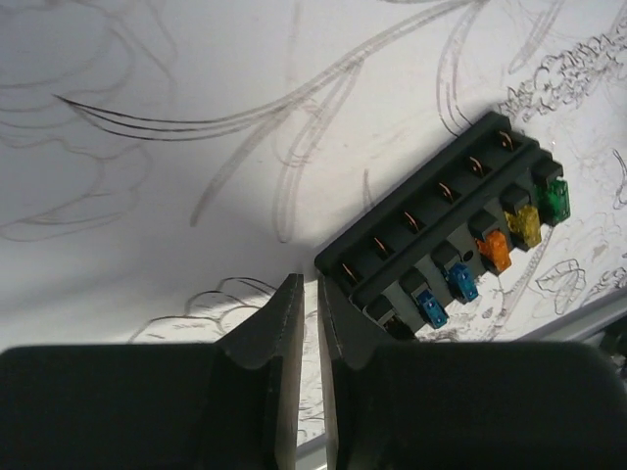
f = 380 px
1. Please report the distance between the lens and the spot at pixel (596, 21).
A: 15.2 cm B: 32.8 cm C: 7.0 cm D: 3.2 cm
A
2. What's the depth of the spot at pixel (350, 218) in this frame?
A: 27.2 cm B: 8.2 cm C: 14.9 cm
C
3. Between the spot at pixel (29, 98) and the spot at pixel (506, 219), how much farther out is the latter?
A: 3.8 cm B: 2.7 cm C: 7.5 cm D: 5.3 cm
D
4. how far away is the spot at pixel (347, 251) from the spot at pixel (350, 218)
1.3 cm
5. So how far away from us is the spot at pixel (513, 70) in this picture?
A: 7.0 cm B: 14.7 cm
B
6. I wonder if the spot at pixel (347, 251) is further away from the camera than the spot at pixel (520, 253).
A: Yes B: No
B
